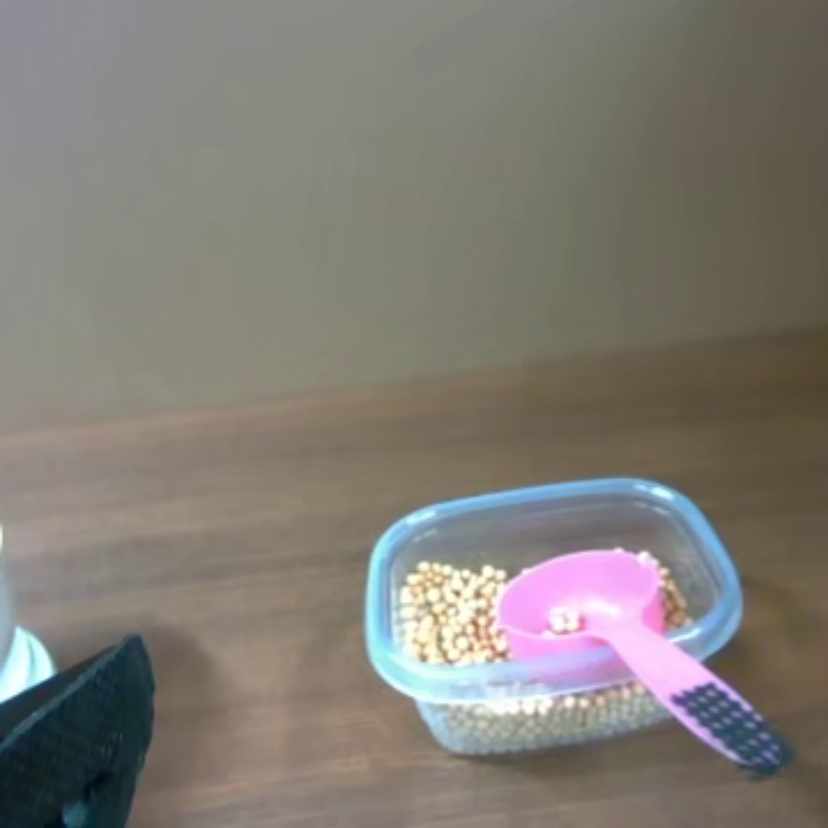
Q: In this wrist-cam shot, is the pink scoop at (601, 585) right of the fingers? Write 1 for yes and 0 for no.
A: 1
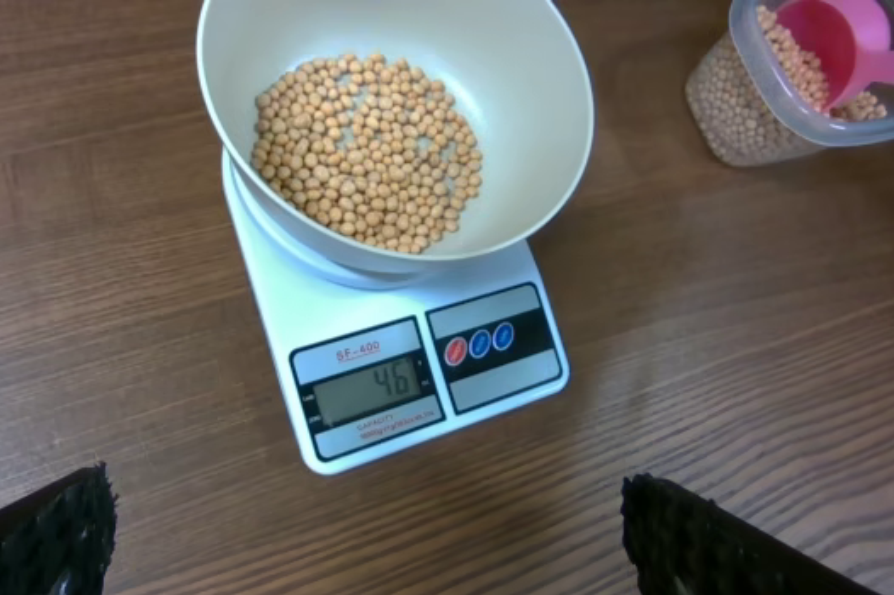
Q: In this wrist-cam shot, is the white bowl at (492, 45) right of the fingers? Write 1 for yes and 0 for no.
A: 1
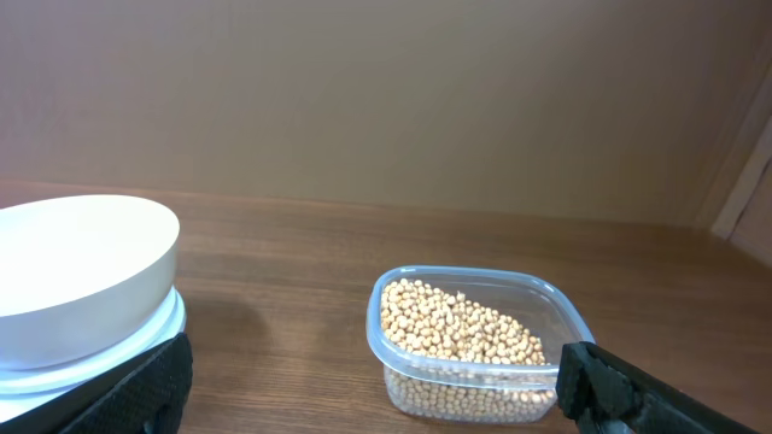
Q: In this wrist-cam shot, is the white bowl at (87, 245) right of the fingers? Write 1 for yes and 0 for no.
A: 0
